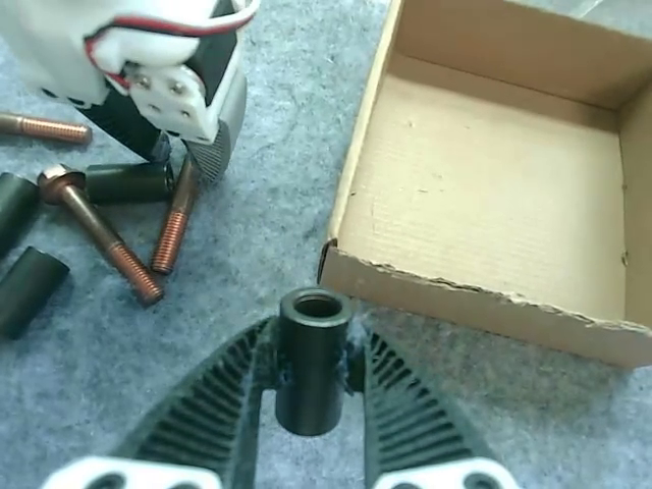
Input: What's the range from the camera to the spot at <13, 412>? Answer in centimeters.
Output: 17.3 centimeters
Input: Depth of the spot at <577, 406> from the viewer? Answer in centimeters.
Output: 20.0 centimeters
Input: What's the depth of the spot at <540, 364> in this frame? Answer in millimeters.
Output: 205 millimeters
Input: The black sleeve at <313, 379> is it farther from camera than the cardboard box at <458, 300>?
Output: No
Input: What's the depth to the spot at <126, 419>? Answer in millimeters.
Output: 177 millimeters
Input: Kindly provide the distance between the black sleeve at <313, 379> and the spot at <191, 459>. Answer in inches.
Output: 1.5 inches
